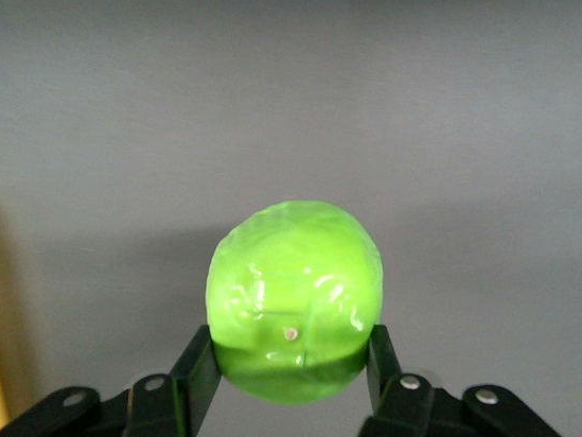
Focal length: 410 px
**Is it the point near (294, 312) or the point at (134, 199) that's closer to the camera?**
The point near (294, 312)

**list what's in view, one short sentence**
A shiny green round object held between two black gripper fingers, against a plain grey background.

**the depth at the point at (1, 365)? (Unit: mm) Roughly is fine.**
About 380 millimetres

**How far does the point at (134, 199) sit from the point at (1, 365)? (Unit: mm) Roughly is fine.**
About 196 millimetres

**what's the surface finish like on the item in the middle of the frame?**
glossy and slightly bumpy

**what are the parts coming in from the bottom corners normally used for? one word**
gripping

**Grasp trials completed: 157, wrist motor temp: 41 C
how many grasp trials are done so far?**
157 trials

